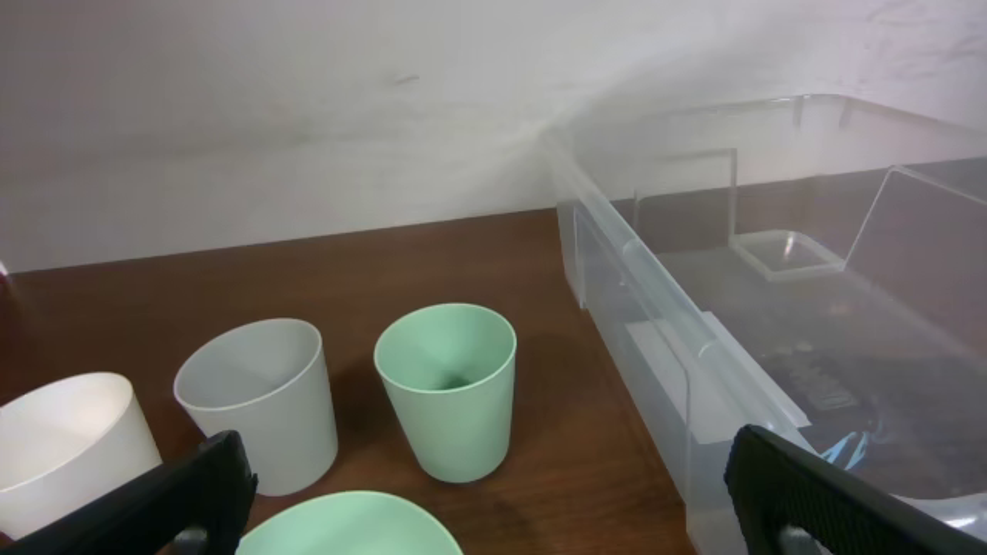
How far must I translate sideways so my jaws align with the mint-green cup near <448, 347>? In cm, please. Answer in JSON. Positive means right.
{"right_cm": -3.0}
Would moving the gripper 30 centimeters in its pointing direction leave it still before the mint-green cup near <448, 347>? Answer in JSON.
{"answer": false}
